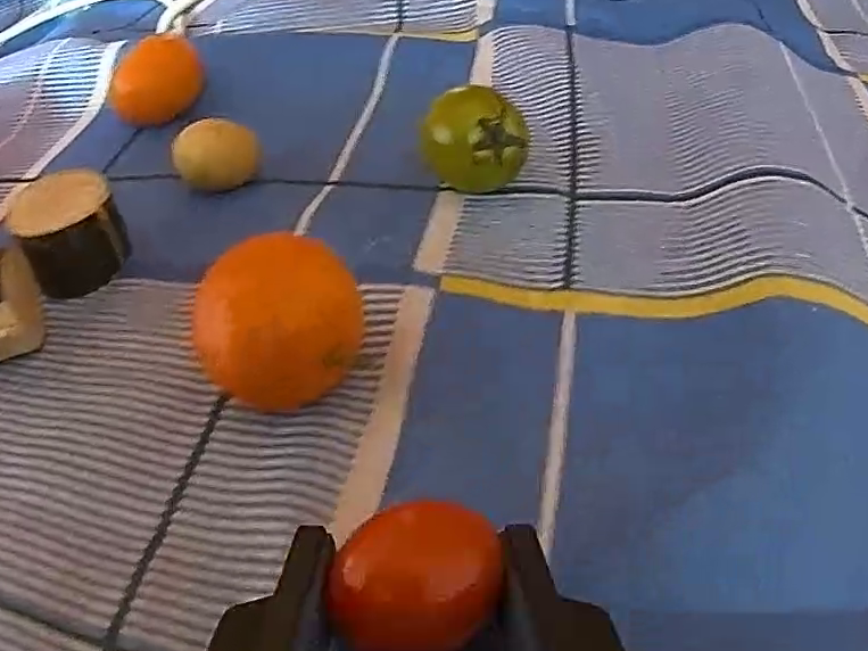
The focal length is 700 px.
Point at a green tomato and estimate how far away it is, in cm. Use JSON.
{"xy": [474, 137], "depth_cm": 19.3}
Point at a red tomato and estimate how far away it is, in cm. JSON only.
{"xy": [418, 581], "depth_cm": 10.2}
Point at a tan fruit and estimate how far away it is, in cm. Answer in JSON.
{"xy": [215, 154], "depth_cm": 21.5}
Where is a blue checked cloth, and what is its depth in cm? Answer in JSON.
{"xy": [770, 419], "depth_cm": 14.1}
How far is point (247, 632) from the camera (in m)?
0.091
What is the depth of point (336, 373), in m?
0.150
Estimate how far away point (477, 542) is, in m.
0.108
